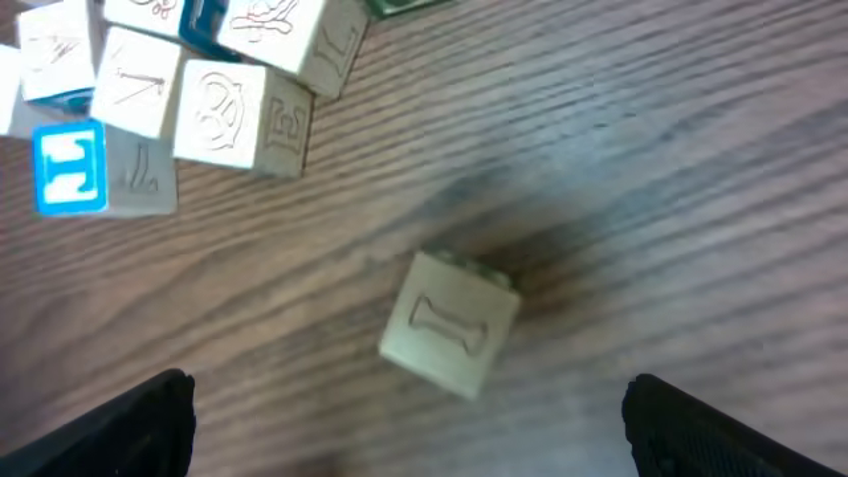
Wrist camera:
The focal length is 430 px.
From the end effector fingertips to the single pale cube at pixel (x=451, y=325) it is 23 mm.
